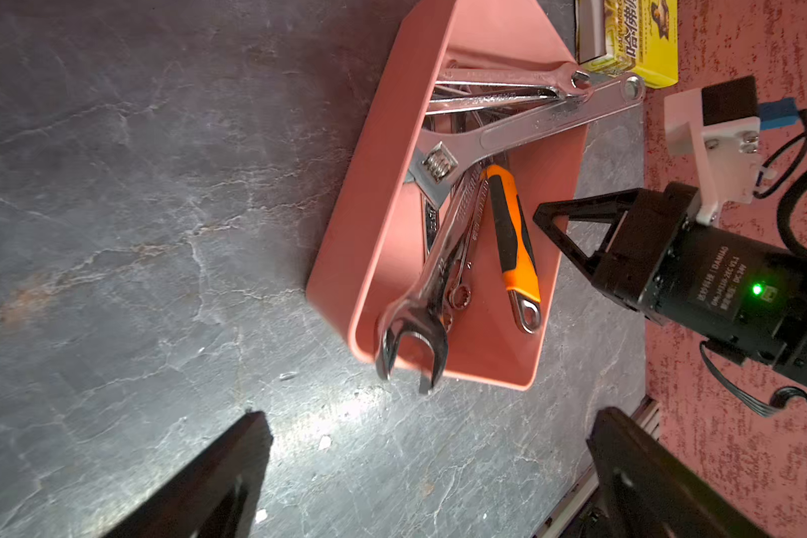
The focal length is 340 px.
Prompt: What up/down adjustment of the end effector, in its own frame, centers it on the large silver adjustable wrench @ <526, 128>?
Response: Up 3.9 centimeters

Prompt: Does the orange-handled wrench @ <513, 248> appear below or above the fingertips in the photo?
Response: Above

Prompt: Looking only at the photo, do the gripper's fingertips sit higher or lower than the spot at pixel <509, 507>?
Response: Higher

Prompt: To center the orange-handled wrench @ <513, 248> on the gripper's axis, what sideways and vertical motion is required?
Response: Right 6.0 centimeters; down 3.3 centimeters

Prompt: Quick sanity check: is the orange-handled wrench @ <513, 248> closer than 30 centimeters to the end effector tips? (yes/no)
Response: Yes

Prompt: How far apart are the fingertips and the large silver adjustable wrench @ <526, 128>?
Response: 22.0 centimeters

